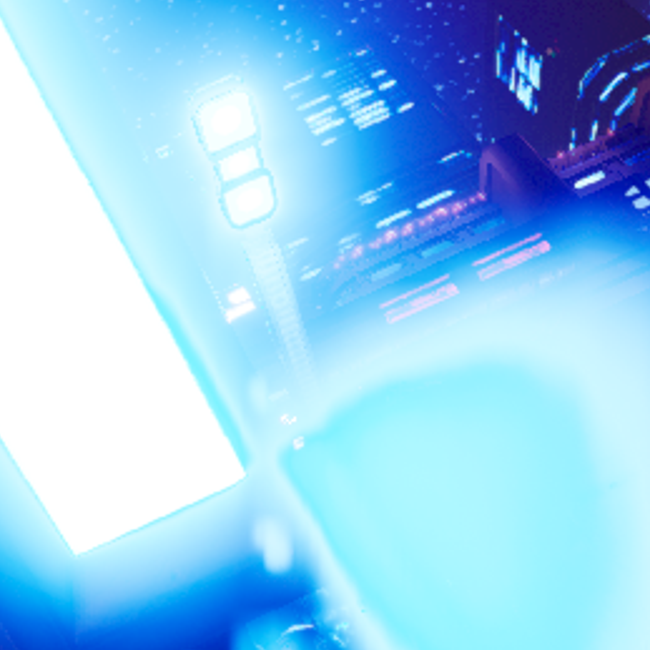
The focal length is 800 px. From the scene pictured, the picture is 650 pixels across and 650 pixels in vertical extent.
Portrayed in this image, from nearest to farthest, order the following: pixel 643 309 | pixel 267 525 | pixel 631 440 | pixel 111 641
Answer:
1. pixel 111 641
2. pixel 267 525
3. pixel 643 309
4. pixel 631 440

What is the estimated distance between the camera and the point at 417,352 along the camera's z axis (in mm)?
67081

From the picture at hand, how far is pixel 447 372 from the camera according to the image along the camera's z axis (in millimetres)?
65712

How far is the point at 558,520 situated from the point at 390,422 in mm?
1434

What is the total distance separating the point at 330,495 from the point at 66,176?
5.23 meters

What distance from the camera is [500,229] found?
243ft

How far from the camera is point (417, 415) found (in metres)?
6.20

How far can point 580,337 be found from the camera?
643 centimetres

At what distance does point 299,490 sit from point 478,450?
524cm

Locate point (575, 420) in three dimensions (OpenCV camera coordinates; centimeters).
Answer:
(190, 77, 625)

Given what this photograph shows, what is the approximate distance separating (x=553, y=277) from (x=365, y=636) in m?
61.7

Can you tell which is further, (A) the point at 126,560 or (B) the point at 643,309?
(B) the point at 643,309

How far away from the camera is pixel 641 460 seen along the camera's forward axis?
20.5 ft

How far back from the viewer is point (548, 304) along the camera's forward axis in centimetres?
6927

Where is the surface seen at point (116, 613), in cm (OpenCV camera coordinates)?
(-25, 35, 91)

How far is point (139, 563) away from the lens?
98cm

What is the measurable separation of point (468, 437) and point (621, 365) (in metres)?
1.28

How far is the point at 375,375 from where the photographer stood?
69028 millimetres

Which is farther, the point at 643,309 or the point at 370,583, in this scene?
the point at 643,309

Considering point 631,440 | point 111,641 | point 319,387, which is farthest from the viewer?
point 631,440

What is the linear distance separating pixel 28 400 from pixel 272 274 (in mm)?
3598

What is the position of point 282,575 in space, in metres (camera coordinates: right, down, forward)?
(-0.05, 0.30, 0.92)
